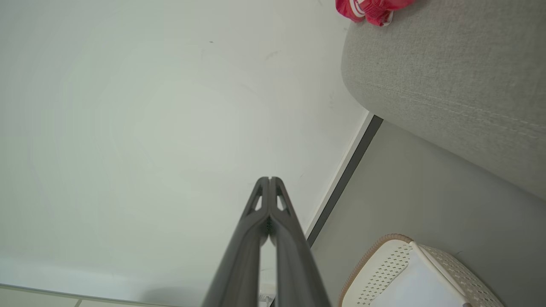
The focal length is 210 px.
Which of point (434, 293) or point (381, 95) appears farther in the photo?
point (434, 293)

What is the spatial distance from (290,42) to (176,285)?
1112 mm

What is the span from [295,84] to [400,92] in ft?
1.367

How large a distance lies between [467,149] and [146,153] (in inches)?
30.04

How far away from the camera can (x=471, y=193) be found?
0.408m

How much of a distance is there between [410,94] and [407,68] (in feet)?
0.094

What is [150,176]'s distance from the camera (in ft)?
2.324

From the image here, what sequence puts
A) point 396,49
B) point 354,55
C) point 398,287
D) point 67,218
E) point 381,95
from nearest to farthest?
1. point 396,49
2. point 381,95
3. point 354,55
4. point 398,287
5. point 67,218

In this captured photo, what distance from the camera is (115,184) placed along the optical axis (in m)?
0.711

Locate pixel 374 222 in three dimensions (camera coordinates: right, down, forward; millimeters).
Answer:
(322, 167, 650)

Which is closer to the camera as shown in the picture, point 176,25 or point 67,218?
point 176,25

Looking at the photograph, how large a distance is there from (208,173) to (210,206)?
5.66 inches

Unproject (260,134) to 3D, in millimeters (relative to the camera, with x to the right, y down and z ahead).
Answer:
(-39, -114, 679)

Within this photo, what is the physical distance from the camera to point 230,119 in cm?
64.5

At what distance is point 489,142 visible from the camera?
0.540ft

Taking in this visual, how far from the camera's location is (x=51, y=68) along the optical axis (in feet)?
1.739

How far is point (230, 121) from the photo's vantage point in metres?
0.649

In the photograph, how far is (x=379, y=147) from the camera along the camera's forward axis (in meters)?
0.702

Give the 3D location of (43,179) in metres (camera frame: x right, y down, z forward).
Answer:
(-0.784, 0.034, 0.675)

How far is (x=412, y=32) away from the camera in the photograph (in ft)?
0.686

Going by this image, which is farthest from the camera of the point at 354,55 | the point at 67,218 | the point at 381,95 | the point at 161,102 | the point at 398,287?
the point at 67,218

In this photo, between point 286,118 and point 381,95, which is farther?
point 286,118

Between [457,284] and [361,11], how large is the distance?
41.2cm
